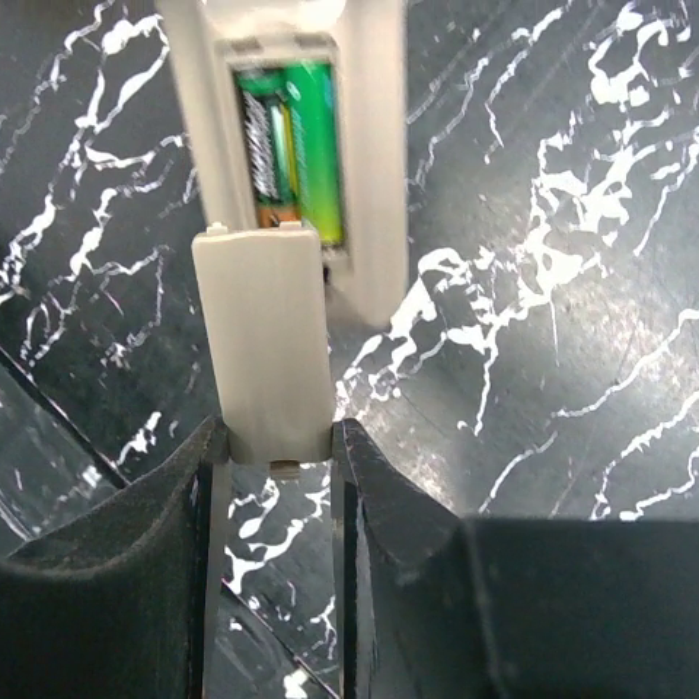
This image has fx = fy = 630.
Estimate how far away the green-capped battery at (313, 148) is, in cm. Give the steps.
Real size: about 3.9 cm
Endpoints: (308, 61), (320, 240)
Apparent size = sqrt((320 - 308)^2 + (240 - 61)^2) = 179 px
Distance from the camera = focal length * real size / apparent size = 630 * 3.9 / 179 = 13.7 cm
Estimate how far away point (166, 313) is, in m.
0.349
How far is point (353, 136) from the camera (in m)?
0.132
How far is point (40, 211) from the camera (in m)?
0.365
